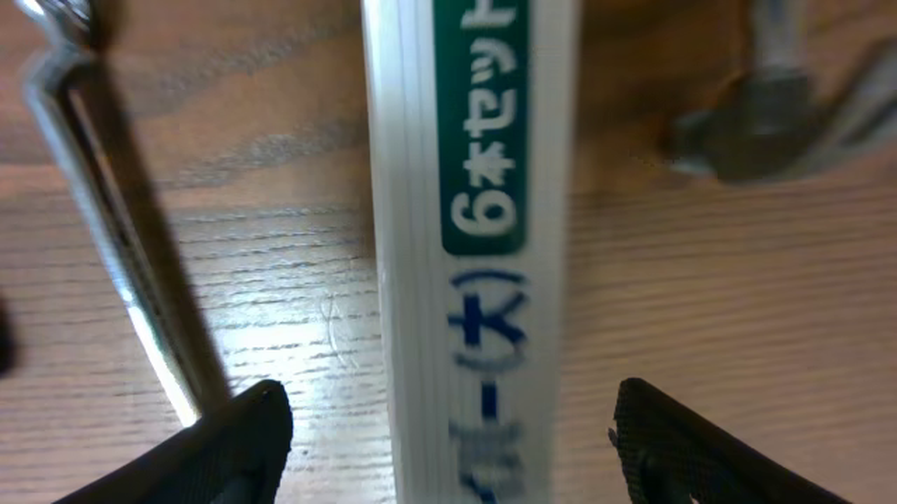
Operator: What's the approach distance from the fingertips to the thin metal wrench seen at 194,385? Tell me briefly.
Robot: About 3.4 centimeters along the axis.
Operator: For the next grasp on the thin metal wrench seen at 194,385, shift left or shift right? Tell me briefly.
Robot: Easy: left.
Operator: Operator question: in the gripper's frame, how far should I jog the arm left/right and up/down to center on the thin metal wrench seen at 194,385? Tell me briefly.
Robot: It's 7.5 centimeters left and 2.2 centimeters down.
